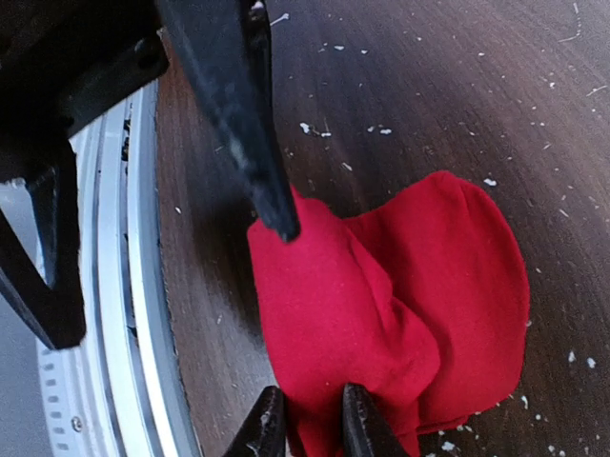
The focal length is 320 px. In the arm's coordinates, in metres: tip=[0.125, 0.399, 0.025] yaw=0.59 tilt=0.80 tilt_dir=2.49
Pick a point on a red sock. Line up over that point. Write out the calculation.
Red sock: at (386, 295)
Going straight down, the gripper lands at: (314, 399)
Offset right in the picture ≈ 0.025 m
Offset up in the picture ≈ 0.030 m
Picture right, in the arm's axes = (cos(yaw), sin(yaw)) = (cos(0.59), sin(0.59)) = (0.831, 0.556)
Picture up, in the arm's axes = (-sin(yaw), cos(yaw)) = (-0.556, 0.831)
Move = offset right × picture right + offset up × picture up = 0.025 × (0.831, 0.556) + 0.030 × (-0.556, 0.831) = (0.004, 0.039) m
Goal = tip + move = (0.125, 0.399) + (0.004, 0.039) = (0.129, 0.438) m
Length of the move = √(0.004² + 0.039²) = 0.039 m
Already lined up (within 0.02 m)? 0.039 ≥ 0.02, so no
